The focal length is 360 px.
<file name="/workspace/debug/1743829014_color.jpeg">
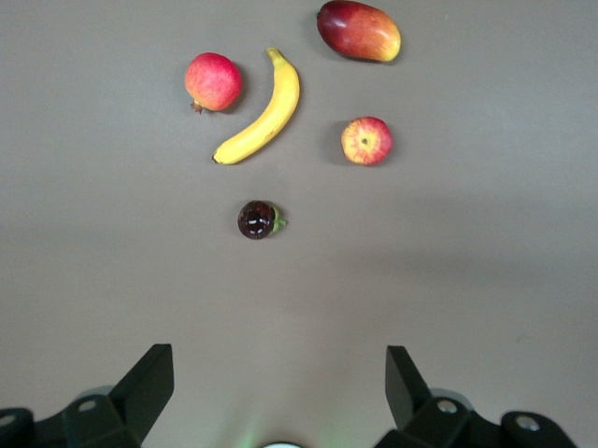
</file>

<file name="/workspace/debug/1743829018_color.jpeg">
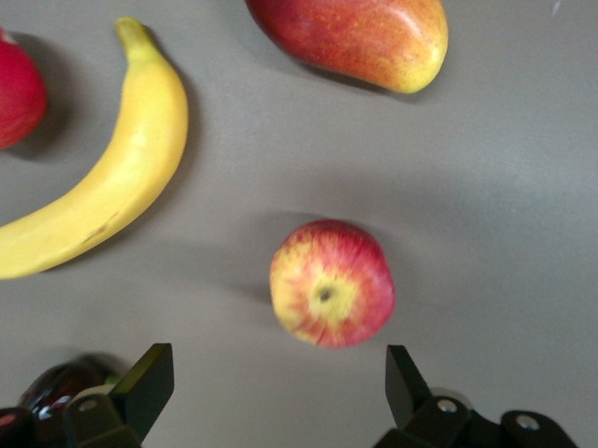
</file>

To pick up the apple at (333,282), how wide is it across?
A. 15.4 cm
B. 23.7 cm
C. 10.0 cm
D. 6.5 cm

D. 6.5 cm

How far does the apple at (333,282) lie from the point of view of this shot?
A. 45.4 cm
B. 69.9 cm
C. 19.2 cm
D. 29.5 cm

C. 19.2 cm

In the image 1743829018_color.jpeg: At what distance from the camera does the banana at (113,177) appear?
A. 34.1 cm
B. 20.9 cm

B. 20.9 cm

